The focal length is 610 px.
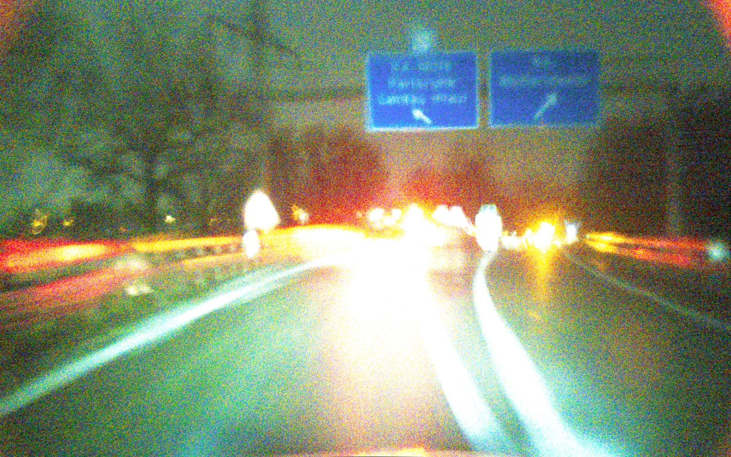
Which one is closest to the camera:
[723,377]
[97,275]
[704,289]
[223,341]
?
[723,377]

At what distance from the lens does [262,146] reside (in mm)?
24854

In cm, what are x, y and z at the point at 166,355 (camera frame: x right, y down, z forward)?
(-237, 145, 711)

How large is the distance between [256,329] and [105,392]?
3.56m

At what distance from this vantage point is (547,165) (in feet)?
81.7

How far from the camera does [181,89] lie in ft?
72.1

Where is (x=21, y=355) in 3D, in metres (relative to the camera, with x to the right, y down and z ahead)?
(-4.03, 1.43, 7.07)

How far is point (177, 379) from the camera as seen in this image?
6076 millimetres

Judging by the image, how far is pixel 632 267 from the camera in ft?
83.2

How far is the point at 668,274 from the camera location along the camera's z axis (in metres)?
20.4

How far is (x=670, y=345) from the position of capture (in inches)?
334

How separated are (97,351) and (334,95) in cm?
1878

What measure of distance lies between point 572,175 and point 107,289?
786 inches

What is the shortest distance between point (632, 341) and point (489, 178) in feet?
54.4

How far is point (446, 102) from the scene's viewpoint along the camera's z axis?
24677 millimetres

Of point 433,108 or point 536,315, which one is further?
point 433,108

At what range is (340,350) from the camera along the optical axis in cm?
763

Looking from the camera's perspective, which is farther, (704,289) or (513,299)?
(704,289)

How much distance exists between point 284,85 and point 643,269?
15763mm

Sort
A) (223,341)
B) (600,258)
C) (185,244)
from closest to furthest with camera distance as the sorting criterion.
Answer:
(223,341), (185,244), (600,258)

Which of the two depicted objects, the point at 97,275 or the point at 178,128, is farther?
the point at 178,128

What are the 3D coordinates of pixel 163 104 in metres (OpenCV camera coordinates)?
(-8.70, -4.80, 25.75)

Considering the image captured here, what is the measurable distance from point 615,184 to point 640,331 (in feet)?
49.6
